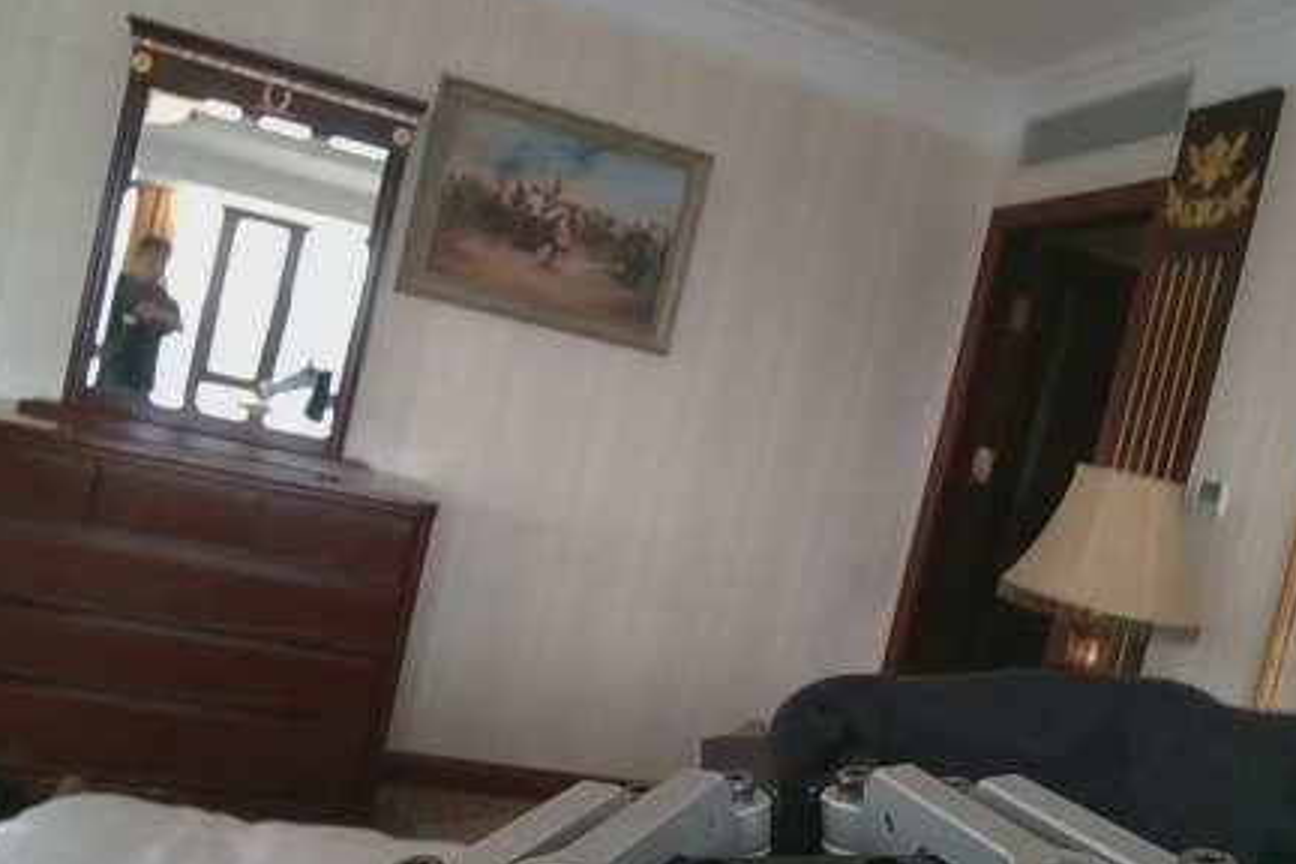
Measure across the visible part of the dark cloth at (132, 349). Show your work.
Physical size ≈ 28.8 cm
Edge pixels: (124, 388), (149, 279)
Apparent size = √((149 − 124)² + (388 − 279)²) = 112 px
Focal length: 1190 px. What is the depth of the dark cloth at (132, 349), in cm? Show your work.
Distance from the camera = focal length × physical size ÷ apparent size = 1190 × 28.8 ÷ 112 = 306.0 cm
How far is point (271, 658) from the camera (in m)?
2.824
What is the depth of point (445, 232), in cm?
329.2
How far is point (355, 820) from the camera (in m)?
2.932
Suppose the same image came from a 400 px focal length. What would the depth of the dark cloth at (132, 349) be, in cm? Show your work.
Distance from the camera = focal length × physical size ÷ apparent size = 400 × 28.8 ÷ 112 = 102.9 cm
